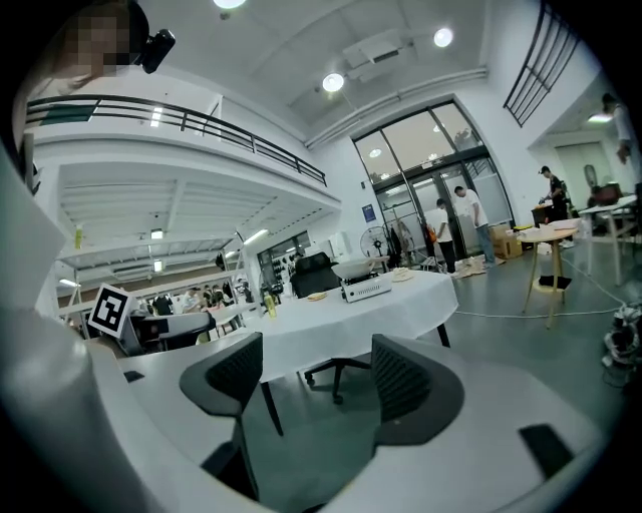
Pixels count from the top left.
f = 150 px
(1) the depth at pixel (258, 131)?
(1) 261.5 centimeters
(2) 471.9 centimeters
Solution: 1
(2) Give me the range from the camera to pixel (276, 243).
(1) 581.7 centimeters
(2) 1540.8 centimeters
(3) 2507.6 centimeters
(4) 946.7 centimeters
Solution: 1
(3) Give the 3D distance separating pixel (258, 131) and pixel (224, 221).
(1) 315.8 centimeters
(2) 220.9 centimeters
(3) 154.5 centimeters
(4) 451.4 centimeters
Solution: 2
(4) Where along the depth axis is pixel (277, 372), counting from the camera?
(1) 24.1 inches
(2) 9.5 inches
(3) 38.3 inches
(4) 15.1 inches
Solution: 1
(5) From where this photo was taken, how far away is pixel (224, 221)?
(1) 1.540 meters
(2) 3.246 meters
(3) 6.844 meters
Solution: 2
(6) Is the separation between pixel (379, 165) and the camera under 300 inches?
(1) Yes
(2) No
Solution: 1
